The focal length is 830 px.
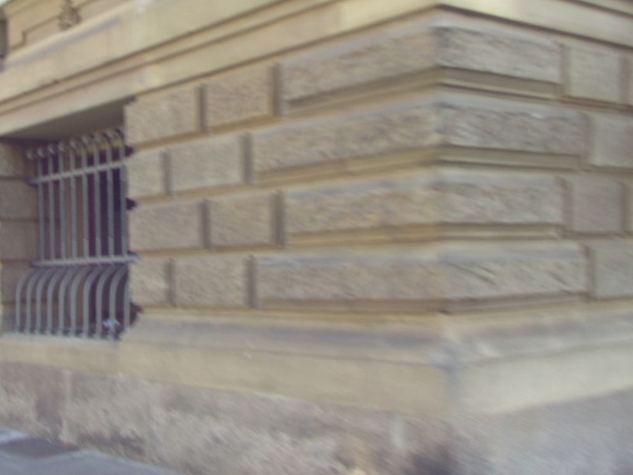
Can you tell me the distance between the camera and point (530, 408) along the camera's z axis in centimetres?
472

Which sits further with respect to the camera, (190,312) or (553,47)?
(190,312)

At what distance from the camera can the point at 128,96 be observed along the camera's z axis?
20.4 ft

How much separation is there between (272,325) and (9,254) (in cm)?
341

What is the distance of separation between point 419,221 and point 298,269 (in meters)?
0.83

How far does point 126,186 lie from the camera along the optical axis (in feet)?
22.3

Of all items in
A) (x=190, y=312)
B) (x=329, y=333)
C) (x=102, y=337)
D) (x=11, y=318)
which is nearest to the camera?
(x=329, y=333)

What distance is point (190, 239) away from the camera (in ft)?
18.7

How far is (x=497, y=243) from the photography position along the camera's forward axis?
4.82 meters

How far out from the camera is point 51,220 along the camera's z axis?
7852mm

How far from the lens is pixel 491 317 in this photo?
4.80 metres

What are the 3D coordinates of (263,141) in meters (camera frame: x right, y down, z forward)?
(-0.34, -0.58, 5.23)

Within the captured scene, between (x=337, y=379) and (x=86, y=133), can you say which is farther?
(x=86, y=133)

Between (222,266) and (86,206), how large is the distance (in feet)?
9.97

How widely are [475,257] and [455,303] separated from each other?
0.87ft

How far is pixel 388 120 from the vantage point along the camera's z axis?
15.3 ft

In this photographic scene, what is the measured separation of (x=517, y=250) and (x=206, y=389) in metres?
2.04

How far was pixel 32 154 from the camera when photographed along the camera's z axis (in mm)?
7544

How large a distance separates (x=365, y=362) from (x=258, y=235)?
111 cm

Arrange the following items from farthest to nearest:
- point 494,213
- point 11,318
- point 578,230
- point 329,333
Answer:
point 11,318, point 578,230, point 329,333, point 494,213

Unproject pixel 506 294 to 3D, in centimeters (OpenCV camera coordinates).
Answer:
(97, 30, 473)

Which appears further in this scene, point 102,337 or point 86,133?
point 86,133

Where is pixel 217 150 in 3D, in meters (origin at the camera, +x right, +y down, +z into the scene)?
(-0.66, -0.56, 5.54)
